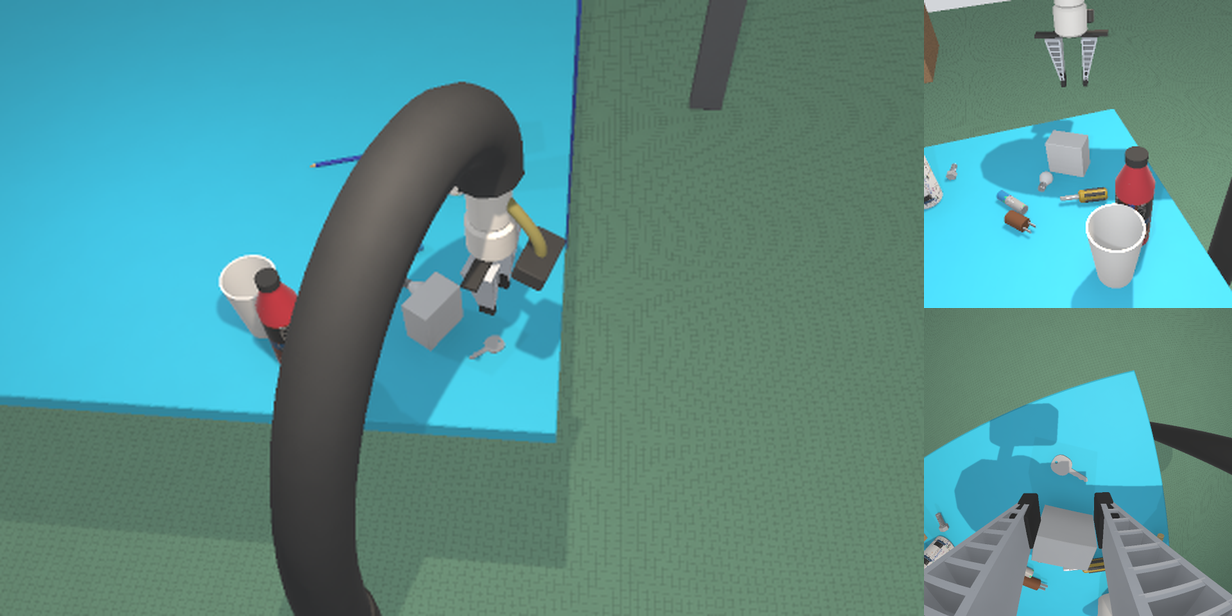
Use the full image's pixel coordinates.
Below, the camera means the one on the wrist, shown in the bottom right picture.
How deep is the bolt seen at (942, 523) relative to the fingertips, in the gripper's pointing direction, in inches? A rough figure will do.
5 inches.
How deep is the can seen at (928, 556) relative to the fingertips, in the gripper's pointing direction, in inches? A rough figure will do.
3 inches.
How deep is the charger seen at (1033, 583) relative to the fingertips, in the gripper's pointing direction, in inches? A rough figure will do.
5 inches.
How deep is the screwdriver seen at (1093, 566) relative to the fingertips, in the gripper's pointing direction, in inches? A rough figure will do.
4 inches.
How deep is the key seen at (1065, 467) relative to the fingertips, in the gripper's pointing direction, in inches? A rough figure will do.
5 inches.
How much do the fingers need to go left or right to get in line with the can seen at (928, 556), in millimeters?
Left by 263 millimeters.
